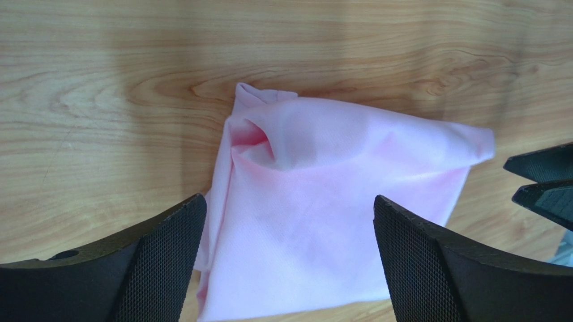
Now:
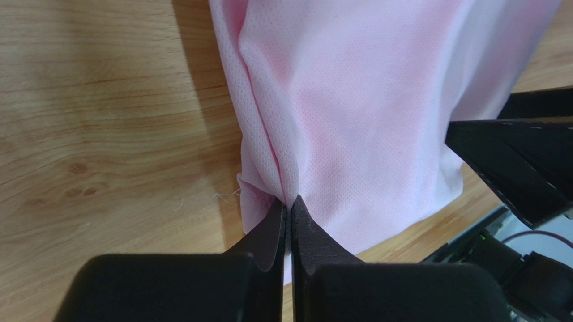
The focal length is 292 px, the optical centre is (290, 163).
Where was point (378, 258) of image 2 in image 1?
[351, 317]
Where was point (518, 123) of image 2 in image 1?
moved
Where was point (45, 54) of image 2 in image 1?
[127, 178]
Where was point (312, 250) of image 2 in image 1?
on the gripper
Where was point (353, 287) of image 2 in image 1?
on the gripper
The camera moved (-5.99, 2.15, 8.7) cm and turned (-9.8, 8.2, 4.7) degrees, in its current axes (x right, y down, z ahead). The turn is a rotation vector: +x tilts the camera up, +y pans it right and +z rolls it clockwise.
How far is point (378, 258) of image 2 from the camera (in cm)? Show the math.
In image 1: (351, 317)
Lens distortion: small
With the camera's turn undone = (351, 317) rotated by (9.8, -8.2, -4.7) degrees = (315, 252)
Disparity in x = 315 - 378 = -63 px
Pixels from centre = 315 - 290 = 25 px
Depth = (focal length * move right - pixels from centre * move ahead) / disparity = (292 * (-5.99) - 25 * 8.7) / (-63) = (-1749.08 - 217.5) / (-63) = -1966.58 / (-63) = 31.2 cm
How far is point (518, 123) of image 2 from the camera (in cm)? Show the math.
In image 1: it moved, so can't triangulate
Depth ≈ 16.4 cm
